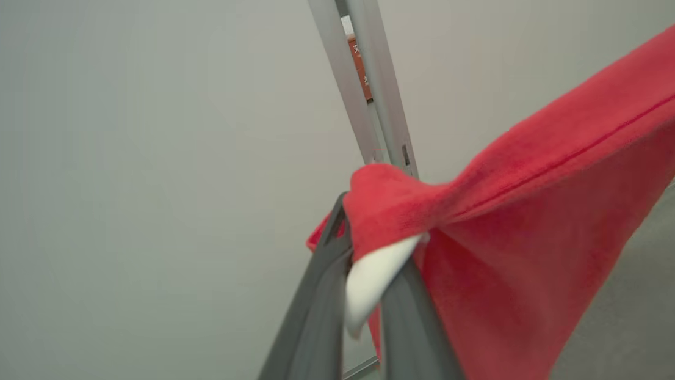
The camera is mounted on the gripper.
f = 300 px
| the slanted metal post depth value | 39.7 cm |
